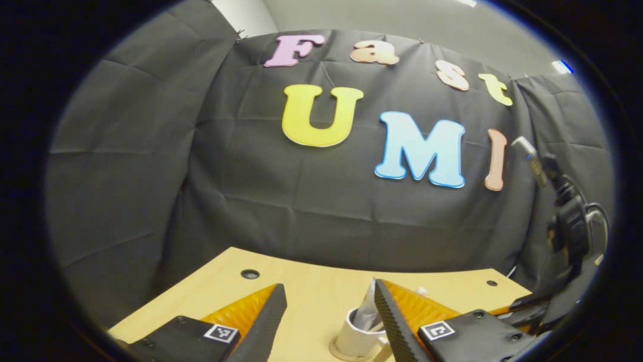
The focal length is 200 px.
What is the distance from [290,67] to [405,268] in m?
1.293

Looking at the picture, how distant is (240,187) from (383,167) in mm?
640

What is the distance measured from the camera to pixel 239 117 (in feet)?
2.856

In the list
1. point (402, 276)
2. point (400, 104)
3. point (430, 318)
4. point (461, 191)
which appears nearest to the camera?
point (430, 318)

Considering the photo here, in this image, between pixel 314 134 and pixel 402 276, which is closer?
pixel 402 276

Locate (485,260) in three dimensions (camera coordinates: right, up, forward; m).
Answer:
(0.851, -0.444, 0.637)

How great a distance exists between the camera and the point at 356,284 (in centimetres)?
53.3

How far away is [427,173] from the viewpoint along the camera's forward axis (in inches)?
28.77

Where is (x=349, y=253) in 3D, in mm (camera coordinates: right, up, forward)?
(114, -338, 739)

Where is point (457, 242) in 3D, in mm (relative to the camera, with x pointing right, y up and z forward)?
(619, -304, 669)

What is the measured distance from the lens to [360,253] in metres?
0.733

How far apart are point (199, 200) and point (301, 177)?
1.800 feet

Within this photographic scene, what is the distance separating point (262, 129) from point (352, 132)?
417 millimetres

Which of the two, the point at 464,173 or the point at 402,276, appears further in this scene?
the point at 464,173

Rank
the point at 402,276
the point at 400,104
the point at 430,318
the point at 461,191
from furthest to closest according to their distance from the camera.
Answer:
the point at 400,104 → the point at 461,191 → the point at 402,276 → the point at 430,318

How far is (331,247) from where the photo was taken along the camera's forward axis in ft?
2.462

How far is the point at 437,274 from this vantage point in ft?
1.965

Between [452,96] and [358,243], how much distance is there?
3.150 feet

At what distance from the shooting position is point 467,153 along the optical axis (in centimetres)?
68.2

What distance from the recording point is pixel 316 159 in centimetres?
81.7

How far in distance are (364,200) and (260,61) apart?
3.592 ft

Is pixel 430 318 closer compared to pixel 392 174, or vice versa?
pixel 430 318

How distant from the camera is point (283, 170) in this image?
820 millimetres
